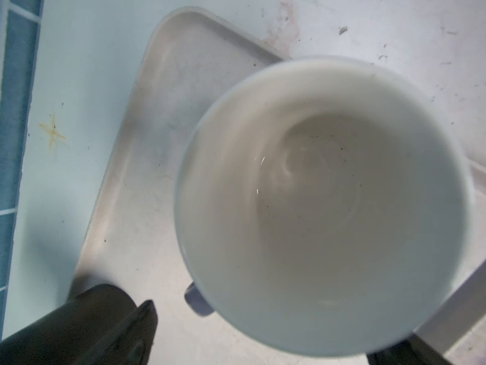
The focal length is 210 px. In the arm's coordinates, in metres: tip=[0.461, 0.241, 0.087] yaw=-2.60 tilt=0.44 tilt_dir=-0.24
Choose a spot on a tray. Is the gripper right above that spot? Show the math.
Tray: pixel (202, 55)
Spot straight below the gripper: (281, 246)
Gap right in the picture ~ -0.060 m
Gap up in the picture ~ 0.133 m
Picture right, in the arm's axes = (cos(yaw), sin(yaw)) = (cos(-2.60), sin(-2.60)) = (-0.857, -0.516)
Picture up, in the arm's axes = (-sin(yaw), cos(yaw)) = (0.516, -0.857)
Move = gap right * picture right + gap up * picture up = -0.060 * (-0.857, -0.516) + 0.133 * (0.516, -0.857) = (0.120, -0.083) m
Goal = tip + move = (0.461, 0.241) + (0.120, -0.083) = (0.581, 0.158) m
Distance to move = sqrt(0.120**2 + (-0.083)**2) = 0.146 m
Lined up (within 0.02 m)? 0.146 >= 0.02, so no
